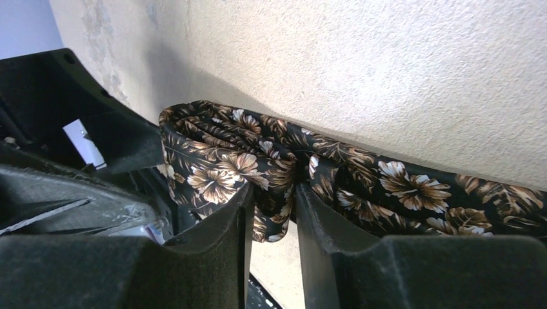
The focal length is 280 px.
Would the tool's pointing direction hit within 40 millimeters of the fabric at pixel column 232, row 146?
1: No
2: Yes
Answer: 2
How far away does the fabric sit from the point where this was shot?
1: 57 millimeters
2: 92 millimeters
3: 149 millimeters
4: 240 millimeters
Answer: 3
